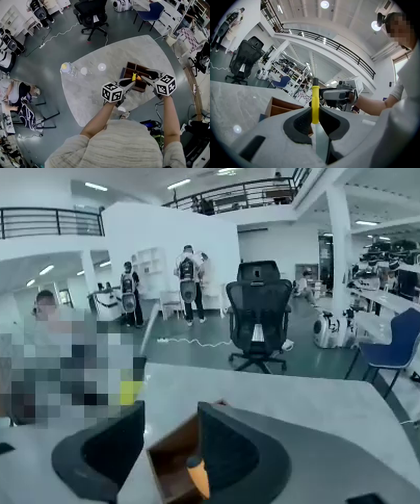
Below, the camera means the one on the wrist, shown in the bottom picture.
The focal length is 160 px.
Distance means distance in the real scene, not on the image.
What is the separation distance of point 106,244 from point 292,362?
18.239 feet

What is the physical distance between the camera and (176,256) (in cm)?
363.1

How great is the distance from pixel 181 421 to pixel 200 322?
3.12 metres

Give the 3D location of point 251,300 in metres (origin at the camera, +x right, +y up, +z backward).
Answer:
(0.350, 0.291, -1.326)

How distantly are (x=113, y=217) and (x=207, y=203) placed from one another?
3.06 m

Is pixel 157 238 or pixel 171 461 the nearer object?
pixel 171 461

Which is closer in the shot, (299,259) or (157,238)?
(157,238)

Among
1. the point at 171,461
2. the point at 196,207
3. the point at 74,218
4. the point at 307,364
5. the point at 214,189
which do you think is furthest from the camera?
the point at 196,207

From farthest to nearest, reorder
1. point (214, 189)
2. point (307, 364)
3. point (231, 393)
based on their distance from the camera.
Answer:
point (214, 189) → point (307, 364) → point (231, 393)

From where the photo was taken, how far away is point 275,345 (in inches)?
56.93

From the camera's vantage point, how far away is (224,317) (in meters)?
3.70

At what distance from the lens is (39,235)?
6.219 ft

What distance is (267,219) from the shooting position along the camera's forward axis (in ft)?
12.74

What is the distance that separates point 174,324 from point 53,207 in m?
4.58

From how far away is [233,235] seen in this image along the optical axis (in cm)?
328.3

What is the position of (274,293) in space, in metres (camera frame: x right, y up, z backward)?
(0.522, 0.327, -1.229)

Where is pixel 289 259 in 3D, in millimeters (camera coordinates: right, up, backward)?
(2717, 2419, -4834)

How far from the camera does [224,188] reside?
145.30 inches

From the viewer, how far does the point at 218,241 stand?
337.6 cm

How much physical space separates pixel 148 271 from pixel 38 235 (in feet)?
10.30

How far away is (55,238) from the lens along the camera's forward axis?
230.3cm

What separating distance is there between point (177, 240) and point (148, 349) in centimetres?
279.9
